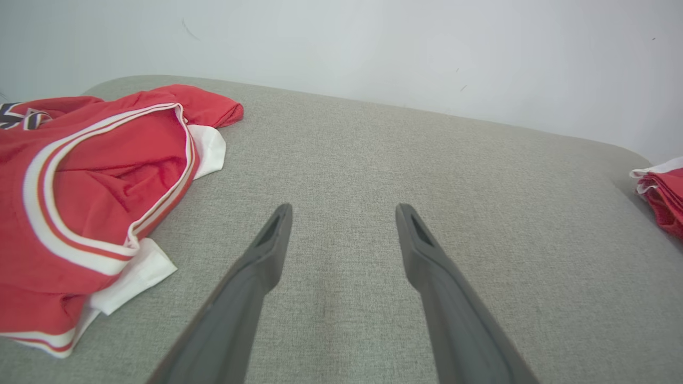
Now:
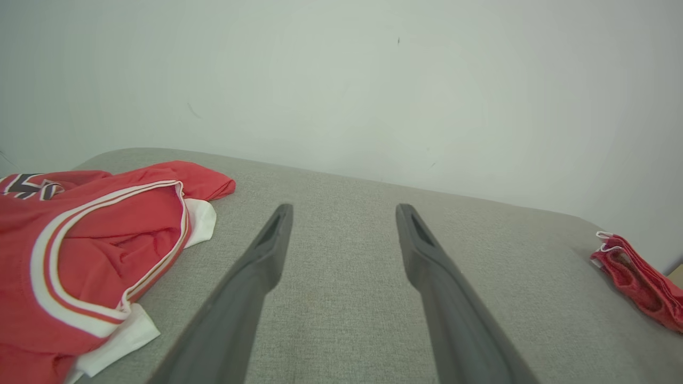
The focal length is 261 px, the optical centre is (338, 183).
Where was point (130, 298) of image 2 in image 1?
[138, 233]
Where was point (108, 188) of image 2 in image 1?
[100, 115]
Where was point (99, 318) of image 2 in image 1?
[106, 255]
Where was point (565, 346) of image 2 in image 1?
[611, 281]
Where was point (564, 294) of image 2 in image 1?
[611, 227]
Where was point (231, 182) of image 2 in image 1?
[239, 107]
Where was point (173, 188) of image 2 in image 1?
[172, 111]
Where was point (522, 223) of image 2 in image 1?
[565, 151]
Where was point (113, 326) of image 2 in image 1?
[122, 263]
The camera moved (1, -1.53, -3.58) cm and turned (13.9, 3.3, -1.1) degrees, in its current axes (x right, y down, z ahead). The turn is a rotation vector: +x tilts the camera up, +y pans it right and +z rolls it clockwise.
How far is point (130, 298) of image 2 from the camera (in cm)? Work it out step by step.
Same point in image 1: (138, 233)
Lens distortion: too large to triangulate
Estimated depth ≈ 18.8 cm
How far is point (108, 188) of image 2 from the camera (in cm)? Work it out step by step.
Same point in image 1: (100, 115)
Lens distortion: too large to triangulate
Estimated depth ≈ 24.2 cm
